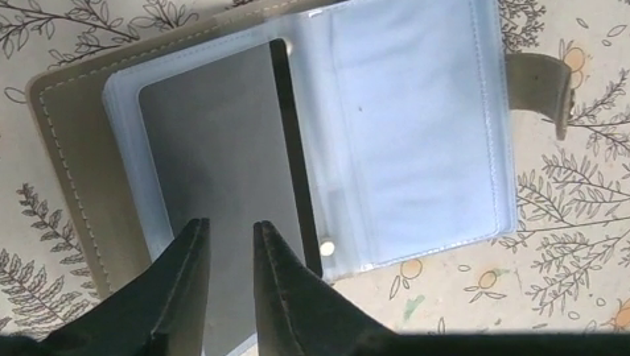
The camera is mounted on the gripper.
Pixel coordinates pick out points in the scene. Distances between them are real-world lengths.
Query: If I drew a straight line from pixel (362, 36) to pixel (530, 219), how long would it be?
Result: Somewhere around 0.118 metres.
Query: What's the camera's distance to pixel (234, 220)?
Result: Roughly 0.160 metres.
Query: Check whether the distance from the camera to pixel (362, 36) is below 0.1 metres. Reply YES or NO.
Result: NO.
